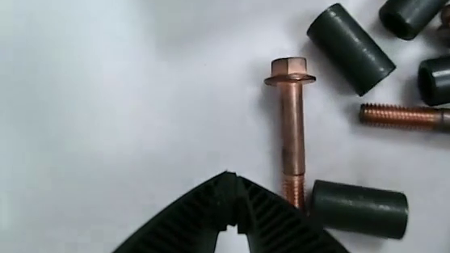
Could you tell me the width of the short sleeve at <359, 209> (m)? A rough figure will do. Roughly 0.02 m.
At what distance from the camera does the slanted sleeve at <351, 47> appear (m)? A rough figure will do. Roughly 0.14 m.
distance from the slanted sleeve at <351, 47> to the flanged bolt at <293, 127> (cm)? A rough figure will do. Roughly 4 cm.
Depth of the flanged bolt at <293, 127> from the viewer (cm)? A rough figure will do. Roughly 15 cm.
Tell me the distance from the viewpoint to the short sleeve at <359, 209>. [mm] Roughly 140 mm.
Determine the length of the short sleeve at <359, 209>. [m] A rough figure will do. Roughly 0.04 m.
